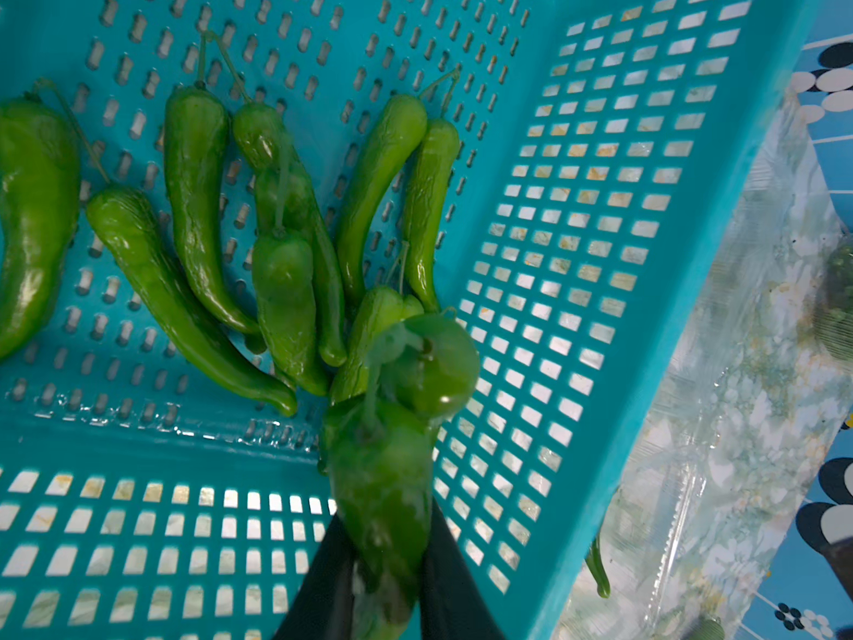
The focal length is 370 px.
Estimate how far from the lens the teal basket located at (100, 508) is. Report lengths in cm. Answer in a sentence.

It's about 14.4cm away.

Estimate depth: the small green pepper located at (31, 142). Report lengths in cm. Answer in a sentence.

The depth is 11.7cm.

Does the teal basket located at (100, 508) appear on the left or right relative to the tool tip? Tell me briefly.

The teal basket located at (100, 508)? left.

Do I correct left or right to get aligned with the small green pepper located at (31, 142)? Tell me briefly.

Left, that's it.

Up or down, and how much, to bring the fingers in line with the small green pepper located at (31, 142) in the wrist camera picture, in cm? Answer in a sentence.

You need 8.0cm up.

